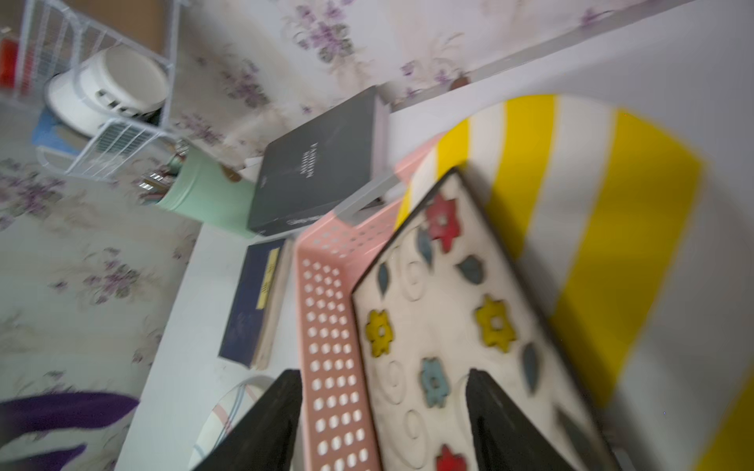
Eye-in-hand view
How far ahead of the fingertips, in the direction they point, is the dark book at (x=260, y=291)? (Unit: centimeters) A rough figure will do. Write numbers in words. Answer: Twenty-nine centimetres
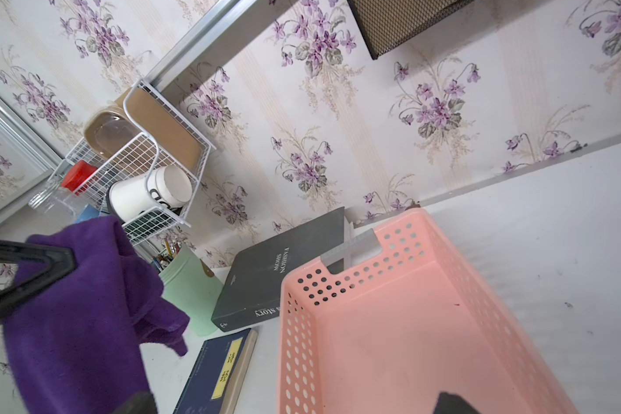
How far ahead of the fingertips, in the direction they point, is the cloth at (x=75, y=333)? (Unit: centimeters) A rough figure will do. Write numbers in words. Answer: Nine centimetres
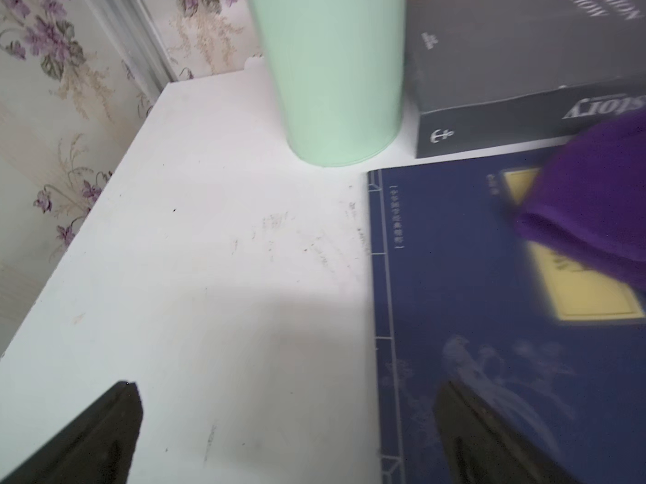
How far ahead of the fingertips, in the direction they point, is the blue booklet at (x=598, y=371)? (Unit: centimeters) A rough figure will do. Write numbers in words. Answer: Three centimetres
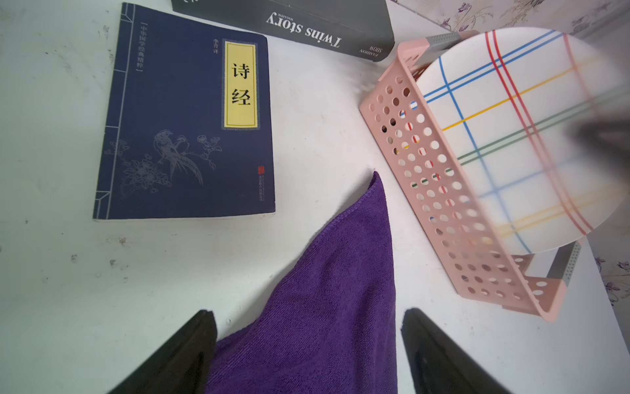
How far ahead of the fingertips, in the direction they point, is the blue book at (x=187, y=158)? (Unit: centimeters) A rough figure will do. Write numbers in words. Answer: Twelve centimetres
